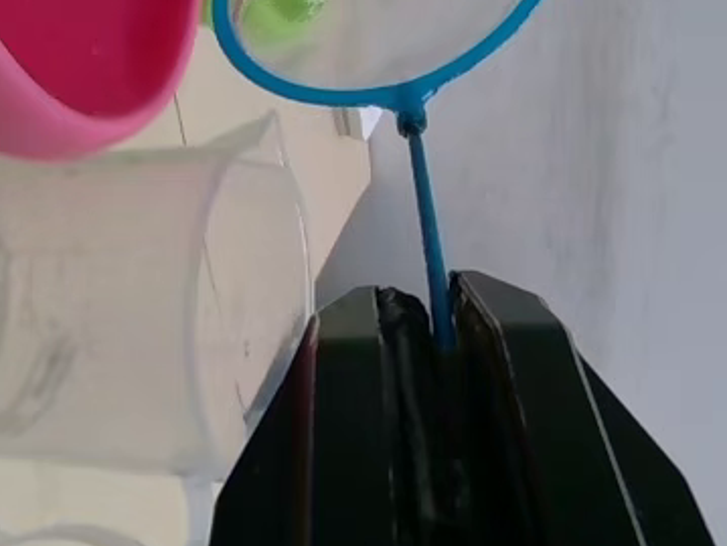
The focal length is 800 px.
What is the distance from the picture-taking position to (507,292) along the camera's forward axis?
8.3 cm

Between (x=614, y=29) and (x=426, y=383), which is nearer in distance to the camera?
(x=426, y=383)

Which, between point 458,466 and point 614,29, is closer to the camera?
point 458,466

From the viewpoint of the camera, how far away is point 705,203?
72.7 centimetres

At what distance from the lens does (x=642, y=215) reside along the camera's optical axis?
2.446 feet

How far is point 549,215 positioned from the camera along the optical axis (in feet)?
2.474

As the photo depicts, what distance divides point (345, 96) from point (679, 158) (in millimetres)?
629

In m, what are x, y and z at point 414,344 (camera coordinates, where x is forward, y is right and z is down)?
(0.080, 0.005, 0.007)

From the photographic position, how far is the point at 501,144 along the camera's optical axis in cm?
71.4

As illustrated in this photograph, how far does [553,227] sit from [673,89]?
0.164 meters

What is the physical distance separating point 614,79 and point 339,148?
252 mm

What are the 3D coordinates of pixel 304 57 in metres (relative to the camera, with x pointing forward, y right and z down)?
(0.169, -0.013, -0.046)

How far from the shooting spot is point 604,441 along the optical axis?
0.063 meters

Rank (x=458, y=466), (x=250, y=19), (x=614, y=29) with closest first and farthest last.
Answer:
(x=458, y=466), (x=250, y=19), (x=614, y=29)

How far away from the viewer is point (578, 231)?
0.761 m

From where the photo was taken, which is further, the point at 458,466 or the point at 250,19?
the point at 250,19

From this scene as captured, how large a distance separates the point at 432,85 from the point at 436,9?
2.0cm

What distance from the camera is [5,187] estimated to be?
0.655ft

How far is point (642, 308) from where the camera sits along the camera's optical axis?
2.574 feet

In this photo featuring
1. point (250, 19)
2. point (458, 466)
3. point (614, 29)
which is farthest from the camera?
point (614, 29)

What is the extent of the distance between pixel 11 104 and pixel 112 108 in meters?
0.040

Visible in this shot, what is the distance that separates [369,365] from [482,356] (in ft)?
0.034

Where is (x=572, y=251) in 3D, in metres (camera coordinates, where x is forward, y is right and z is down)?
(0.772, 0.202, -0.021)
